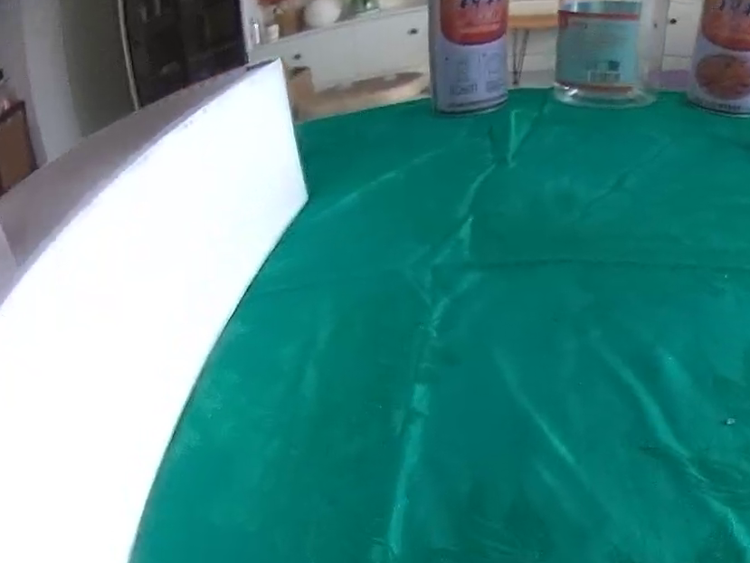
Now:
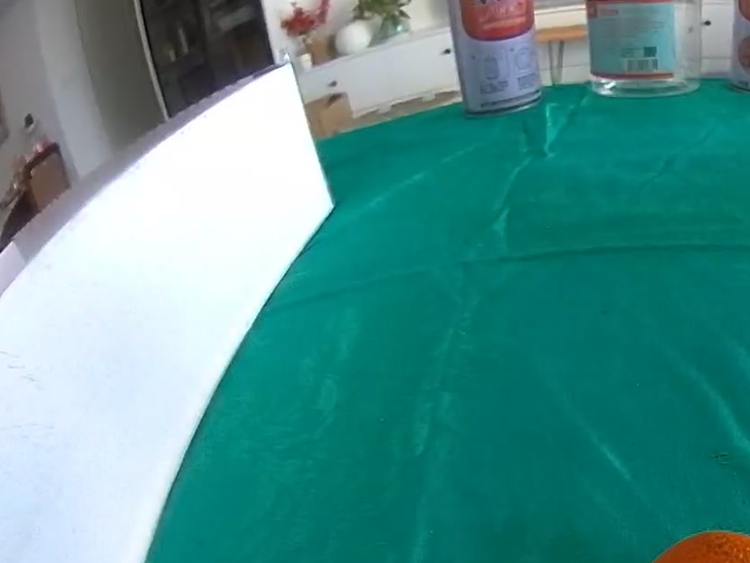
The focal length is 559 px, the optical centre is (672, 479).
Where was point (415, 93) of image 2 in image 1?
[378, 72]
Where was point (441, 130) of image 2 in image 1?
[411, 127]
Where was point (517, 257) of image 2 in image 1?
[480, 263]
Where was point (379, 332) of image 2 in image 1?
[356, 325]
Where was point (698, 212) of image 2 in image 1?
[643, 230]
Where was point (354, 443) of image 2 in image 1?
[336, 425]
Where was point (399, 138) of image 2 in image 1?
[369, 131]
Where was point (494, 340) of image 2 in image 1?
[459, 340]
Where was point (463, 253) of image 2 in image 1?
[431, 256]
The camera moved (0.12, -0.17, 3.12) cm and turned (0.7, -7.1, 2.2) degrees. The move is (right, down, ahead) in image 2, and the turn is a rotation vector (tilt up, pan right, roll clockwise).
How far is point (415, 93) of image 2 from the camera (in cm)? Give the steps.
Match in image 1: (378, 72)
Lens distortion: too large to triangulate
Depth: about 193.5 cm
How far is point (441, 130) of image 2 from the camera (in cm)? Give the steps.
Match in image 1: (411, 127)
Lens distortion: too large to triangulate
Depth: about 32.3 cm
